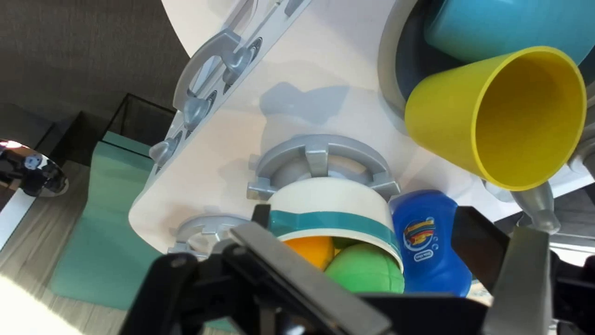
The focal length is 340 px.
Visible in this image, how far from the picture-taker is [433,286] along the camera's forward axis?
286 mm

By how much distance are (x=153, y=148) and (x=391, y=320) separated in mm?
353

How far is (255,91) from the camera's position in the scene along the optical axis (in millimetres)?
252

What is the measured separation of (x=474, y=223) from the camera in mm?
144

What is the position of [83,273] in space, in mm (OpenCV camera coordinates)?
(-1046, 507, 1662)

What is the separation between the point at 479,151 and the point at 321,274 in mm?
180

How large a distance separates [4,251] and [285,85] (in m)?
2.135

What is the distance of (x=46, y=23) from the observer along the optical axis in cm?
141.9

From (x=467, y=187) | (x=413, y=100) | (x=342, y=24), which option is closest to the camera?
(x=342, y=24)

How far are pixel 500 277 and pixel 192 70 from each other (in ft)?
1.167

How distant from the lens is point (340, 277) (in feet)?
0.871

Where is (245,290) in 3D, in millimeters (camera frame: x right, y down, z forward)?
(-17, 39, 110)

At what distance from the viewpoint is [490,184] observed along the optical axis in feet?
0.971

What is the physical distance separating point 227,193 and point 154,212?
0.097 meters

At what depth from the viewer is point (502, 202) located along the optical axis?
0.326 metres

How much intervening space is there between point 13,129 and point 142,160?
73.3cm

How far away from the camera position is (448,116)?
7.76 inches

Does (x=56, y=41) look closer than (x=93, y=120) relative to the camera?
Yes

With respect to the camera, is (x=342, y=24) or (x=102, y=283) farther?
(x=102, y=283)

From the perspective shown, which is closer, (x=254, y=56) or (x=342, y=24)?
(x=342, y=24)

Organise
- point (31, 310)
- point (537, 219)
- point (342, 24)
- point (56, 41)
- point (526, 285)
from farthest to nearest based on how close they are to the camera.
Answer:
point (31, 310), point (56, 41), point (537, 219), point (342, 24), point (526, 285)

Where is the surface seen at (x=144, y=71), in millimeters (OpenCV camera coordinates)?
(-713, -454, 1580)

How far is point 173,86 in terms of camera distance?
163.9 cm
